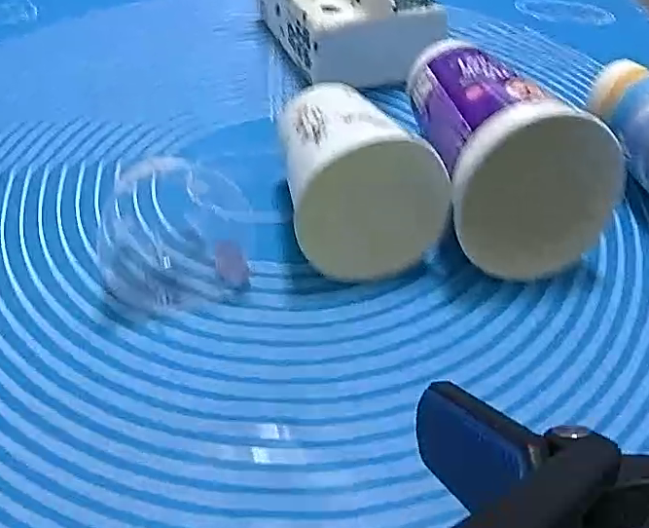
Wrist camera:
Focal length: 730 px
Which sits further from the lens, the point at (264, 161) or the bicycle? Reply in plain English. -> I'd need a view that shows the bicycle, and this one doesn't.
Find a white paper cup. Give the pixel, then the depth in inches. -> (363, 180), 11.3 inches
